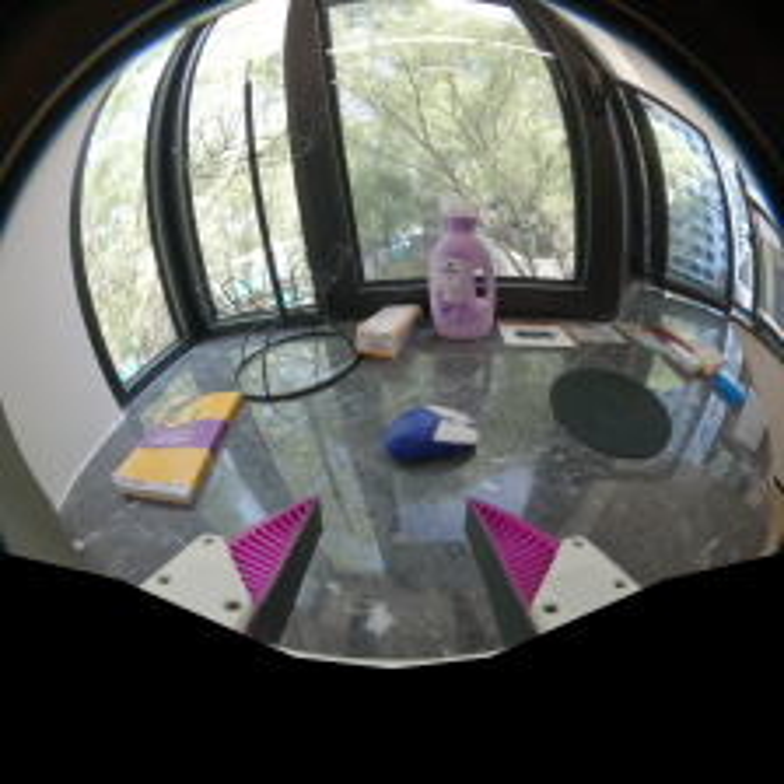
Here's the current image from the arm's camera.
Depth-wise, the computer mouse at <425, 432> or the pink bottle at <460, 313>: which comes first?

computer mouse

Sanity check: how long is the computer mouse at <425, 432> really in cm?

10.3

What's the grasp width for the computer mouse at <425, 432> in cm?

5.4

Measure the computer mouse at <425, 432> to the pink bottle at <460, 313>, straight line. Use cm.

31.6

